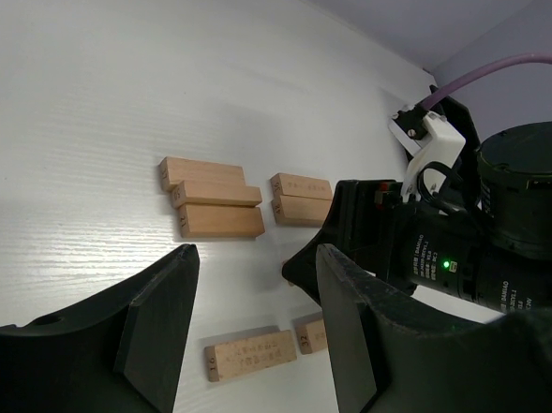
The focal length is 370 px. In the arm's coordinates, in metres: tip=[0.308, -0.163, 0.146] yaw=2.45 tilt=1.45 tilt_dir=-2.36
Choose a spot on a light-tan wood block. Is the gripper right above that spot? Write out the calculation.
Light-tan wood block: at (176, 169)
Where the gripper would land: (137, 318)
Error right in the picture ≈ 0.006 m
Error up in the picture ≈ 0.115 m
Picture right, in the arm's axes = (cos(yaw), sin(yaw)) = (cos(2.45), sin(2.45)) = (-0.770, 0.638)
Picture up, in the arm's axes = (-sin(yaw), cos(yaw)) = (-0.638, -0.770)
Move = error right × picture right + error up × picture up = 0.006 × (-0.770, 0.638) + 0.115 × (-0.638, -0.770) = (-0.078, -0.085) m
Target = tip + move = (0.308, -0.163) + (-0.078, -0.085) = (0.230, -0.248) m
Distance to move = √((-0.078)² + (-0.085)²) = 0.115 m
Lined up (within 0.02 m)? 0.115 ≥ 0.02, so no
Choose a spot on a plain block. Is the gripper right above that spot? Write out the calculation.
Plain block: at (190, 191)
Where the gripper would land: (137, 318)
Error right in the picture ≈ 0.017 m
Error up in the picture ≈ 0.094 m
Picture right, in the arm's axes = (cos(yaw), sin(yaw)) = (cos(2.45), sin(2.45)) = (-0.770, 0.638)
Picture up, in the arm's axes = (-sin(yaw), cos(yaw)) = (-0.638, -0.770)
Move = error right × picture right + error up × picture up = 0.017 × (-0.770, 0.638) + 0.094 × (-0.638, -0.770) = (-0.073, -0.062) m
Target = tip + move = (0.308, -0.163) + (-0.073, -0.062) = (0.235, -0.225) m
Distance to move = √((-0.073)² + (-0.062)²) = 0.096 m
Lined up (within 0.02 m)? 0.096 ≥ 0.02, so no
